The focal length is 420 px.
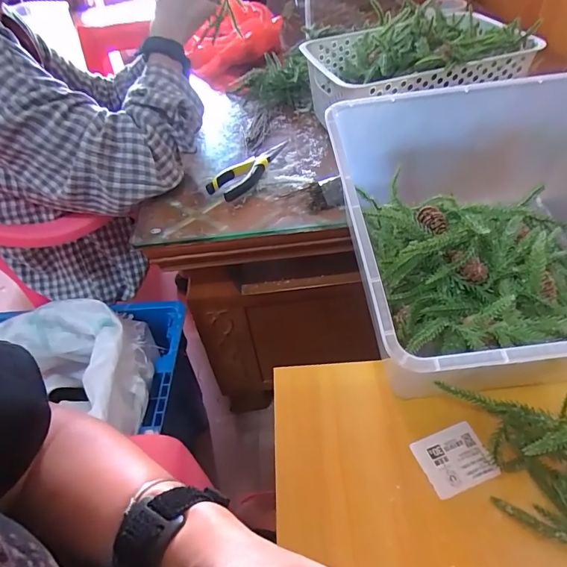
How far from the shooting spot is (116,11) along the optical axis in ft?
5.735

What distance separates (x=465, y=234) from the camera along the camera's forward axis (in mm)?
369

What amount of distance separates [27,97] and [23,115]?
0.023 meters

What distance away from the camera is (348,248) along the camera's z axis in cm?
57.5

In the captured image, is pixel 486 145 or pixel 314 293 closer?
pixel 486 145

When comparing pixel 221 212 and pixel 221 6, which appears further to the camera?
pixel 221 6

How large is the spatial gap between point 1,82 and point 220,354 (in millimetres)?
515

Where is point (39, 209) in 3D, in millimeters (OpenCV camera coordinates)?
(-399, -121, 679)

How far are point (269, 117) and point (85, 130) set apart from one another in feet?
1.074

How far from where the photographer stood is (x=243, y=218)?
0.565m

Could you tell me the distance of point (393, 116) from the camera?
444 millimetres

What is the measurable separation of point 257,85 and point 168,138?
0.306 metres

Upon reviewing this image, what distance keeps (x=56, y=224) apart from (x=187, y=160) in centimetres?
24.7

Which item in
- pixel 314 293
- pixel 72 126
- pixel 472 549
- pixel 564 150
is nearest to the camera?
pixel 472 549

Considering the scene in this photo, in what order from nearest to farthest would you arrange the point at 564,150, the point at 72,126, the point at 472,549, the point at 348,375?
the point at 472,549
the point at 348,375
the point at 564,150
the point at 72,126

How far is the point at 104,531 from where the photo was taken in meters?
0.248

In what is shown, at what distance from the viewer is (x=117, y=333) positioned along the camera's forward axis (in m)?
0.652

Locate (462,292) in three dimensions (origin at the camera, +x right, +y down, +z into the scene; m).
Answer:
(0.165, 0.008, 0.383)

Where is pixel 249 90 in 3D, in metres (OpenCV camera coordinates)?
(-0.067, -0.382, 0.824)

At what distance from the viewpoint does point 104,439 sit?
0.298m

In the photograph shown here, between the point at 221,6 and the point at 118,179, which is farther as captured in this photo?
the point at 221,6

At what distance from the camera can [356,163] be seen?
0.497 meters

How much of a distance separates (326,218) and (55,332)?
0.512 m
